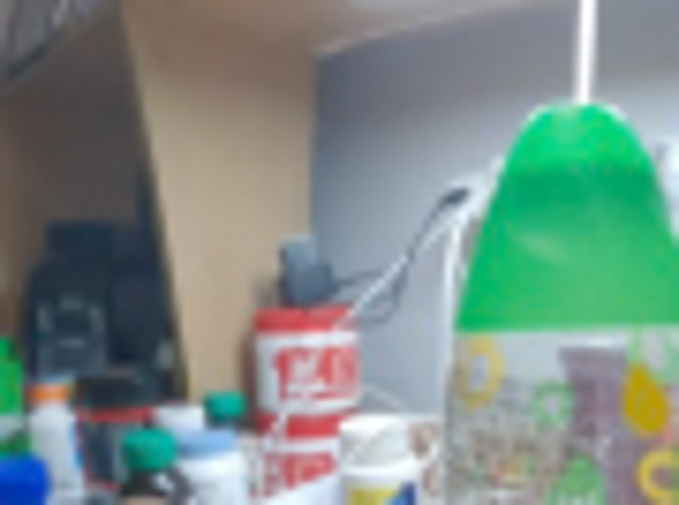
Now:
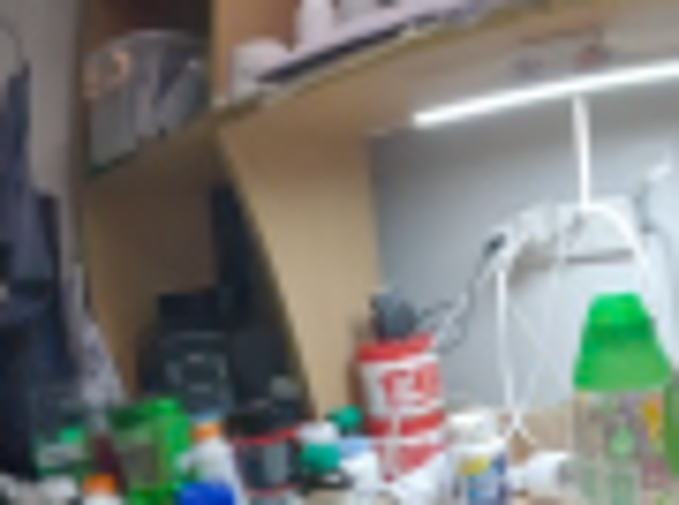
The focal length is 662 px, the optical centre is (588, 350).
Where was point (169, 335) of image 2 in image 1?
[49, 272]
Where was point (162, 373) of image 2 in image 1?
[33, 318]
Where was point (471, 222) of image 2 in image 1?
[431, 176]
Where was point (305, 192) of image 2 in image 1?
[220, 103]
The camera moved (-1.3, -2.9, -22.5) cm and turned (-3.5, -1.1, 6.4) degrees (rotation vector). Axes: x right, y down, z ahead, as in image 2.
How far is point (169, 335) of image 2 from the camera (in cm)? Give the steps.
Same point in image 1: (49, 272)
Lens distortion: too large to triangulate
Depth by eye ≈ 74.3 cm
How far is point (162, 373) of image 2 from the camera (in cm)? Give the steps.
Same point in image 1: (33, 318)
Lens distortion: too large to triangulate
Depth by eye ≈ 73.4 cm
